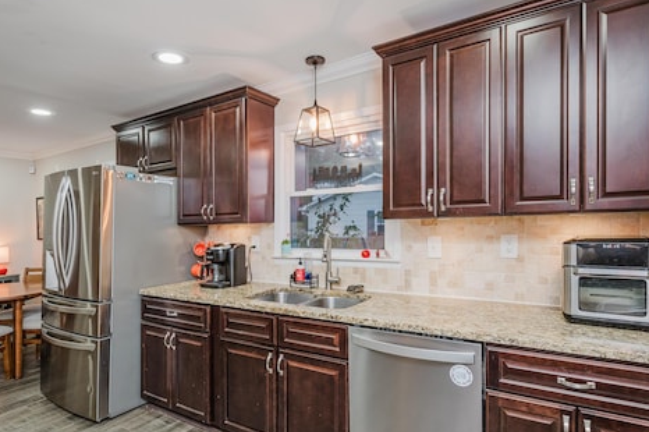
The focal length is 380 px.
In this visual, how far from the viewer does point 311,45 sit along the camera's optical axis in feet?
8.17

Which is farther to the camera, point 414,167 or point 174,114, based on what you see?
point 174,114

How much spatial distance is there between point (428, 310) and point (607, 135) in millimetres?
1138

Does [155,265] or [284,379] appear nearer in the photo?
[284,379]

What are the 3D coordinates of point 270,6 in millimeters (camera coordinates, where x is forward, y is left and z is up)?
(2082, 269, 1066)

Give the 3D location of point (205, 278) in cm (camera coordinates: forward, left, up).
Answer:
(314, 96, -51)

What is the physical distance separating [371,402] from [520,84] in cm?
169

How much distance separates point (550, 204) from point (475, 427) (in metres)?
1.05

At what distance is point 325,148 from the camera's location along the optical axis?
302 cm

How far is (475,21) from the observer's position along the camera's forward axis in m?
1.96

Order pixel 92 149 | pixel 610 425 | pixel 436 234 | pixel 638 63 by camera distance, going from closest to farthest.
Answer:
pixel 610 425
pixel 638 63
pixel 436 234
pixel 92 149

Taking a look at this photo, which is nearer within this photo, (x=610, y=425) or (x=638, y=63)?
(x=610, y=425)

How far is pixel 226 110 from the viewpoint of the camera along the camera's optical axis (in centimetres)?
305

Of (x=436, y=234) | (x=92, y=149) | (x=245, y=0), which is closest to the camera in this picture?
(x=245, y=0)

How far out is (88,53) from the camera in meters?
2.63

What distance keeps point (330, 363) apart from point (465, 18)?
1.93 meters

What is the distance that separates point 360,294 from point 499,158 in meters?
1.19

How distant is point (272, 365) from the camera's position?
2.17m

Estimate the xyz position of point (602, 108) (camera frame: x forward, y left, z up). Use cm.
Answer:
(164, -120, 46)

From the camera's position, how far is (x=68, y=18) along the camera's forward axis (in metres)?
2.22

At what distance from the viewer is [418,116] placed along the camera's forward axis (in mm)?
2121

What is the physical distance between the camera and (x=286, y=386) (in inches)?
83.0

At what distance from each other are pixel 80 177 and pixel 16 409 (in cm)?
184
